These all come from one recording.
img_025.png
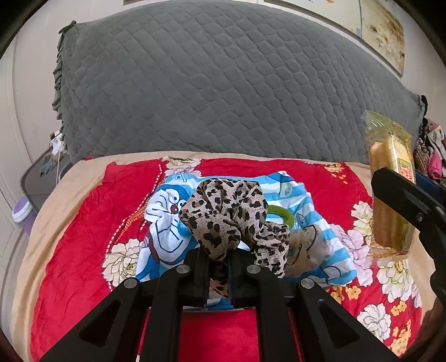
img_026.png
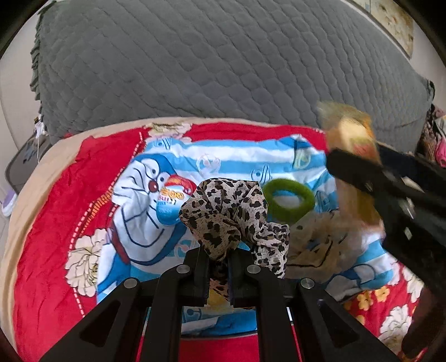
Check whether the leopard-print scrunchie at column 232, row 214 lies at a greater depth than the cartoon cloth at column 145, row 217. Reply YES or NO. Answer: NO
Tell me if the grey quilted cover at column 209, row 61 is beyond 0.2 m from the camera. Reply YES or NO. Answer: YES
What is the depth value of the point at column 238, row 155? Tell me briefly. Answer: I'd estimate 0.257 m.
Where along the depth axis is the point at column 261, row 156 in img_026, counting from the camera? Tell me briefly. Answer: It's about 0.259 m away.
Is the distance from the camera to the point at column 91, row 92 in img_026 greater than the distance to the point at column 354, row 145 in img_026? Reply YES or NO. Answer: YES
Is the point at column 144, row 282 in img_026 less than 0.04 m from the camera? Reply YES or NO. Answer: NO
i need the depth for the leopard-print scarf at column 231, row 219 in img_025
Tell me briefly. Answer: Close to 0.102 m.
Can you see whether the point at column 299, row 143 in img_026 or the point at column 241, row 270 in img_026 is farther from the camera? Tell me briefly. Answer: The point at column 299, row 143 in img_026 sits farther back.
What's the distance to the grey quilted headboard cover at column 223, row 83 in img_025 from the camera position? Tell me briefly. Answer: Depth: 0.454 m.
